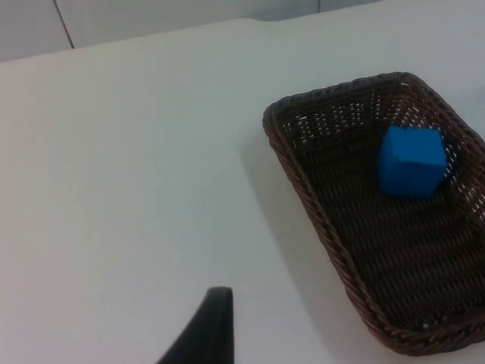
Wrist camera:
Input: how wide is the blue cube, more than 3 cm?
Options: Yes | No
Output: Yes
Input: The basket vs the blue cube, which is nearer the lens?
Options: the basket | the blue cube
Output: the blue cube
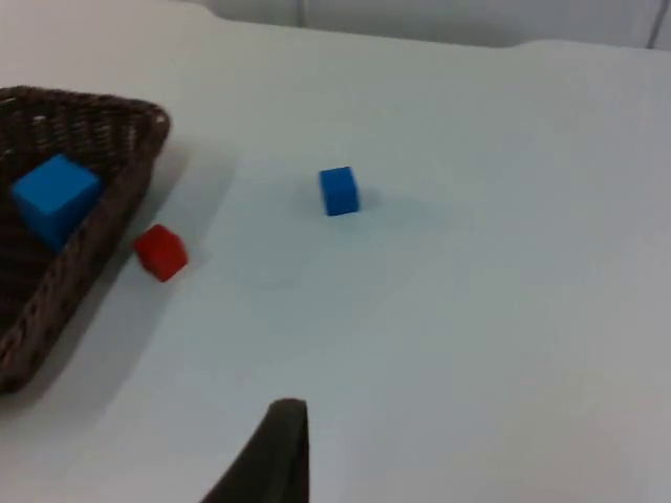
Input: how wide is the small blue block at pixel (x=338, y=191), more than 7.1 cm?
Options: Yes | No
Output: No
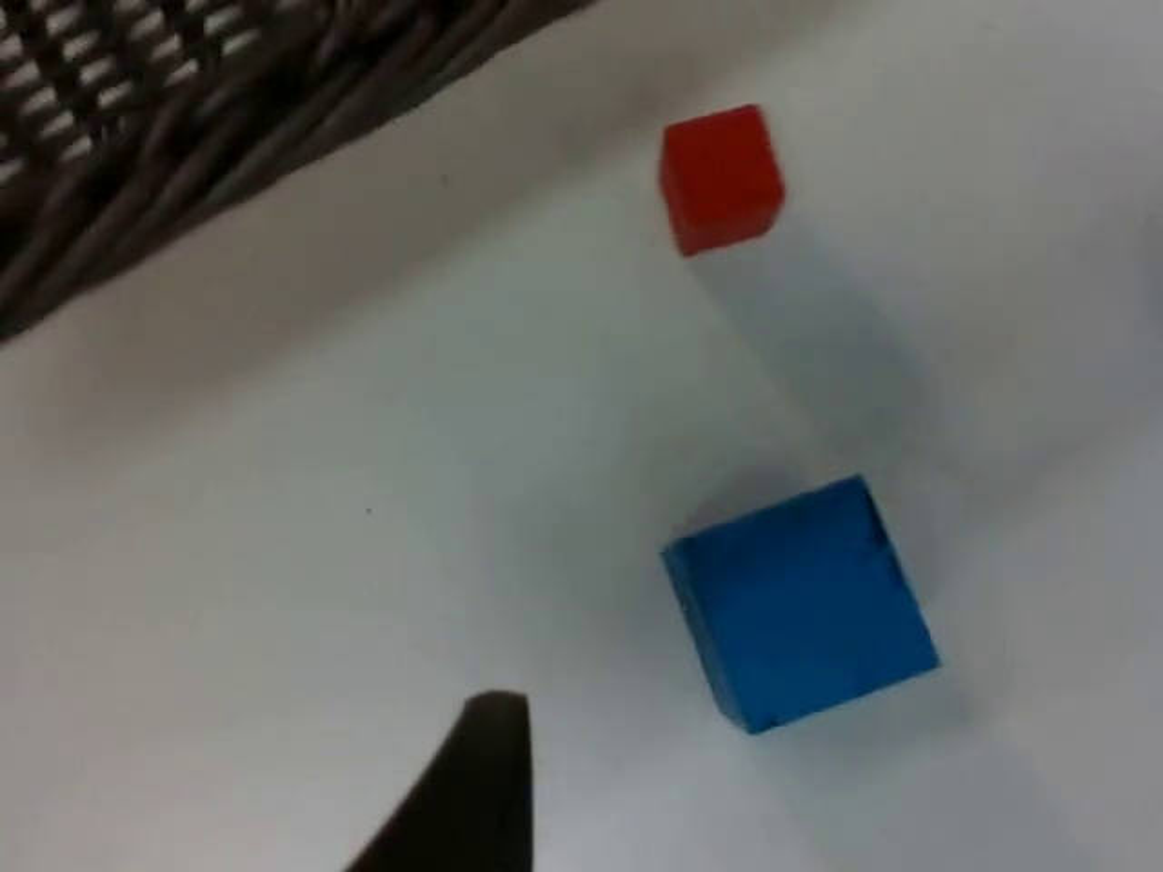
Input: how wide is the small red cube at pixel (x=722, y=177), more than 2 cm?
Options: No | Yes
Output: Yes
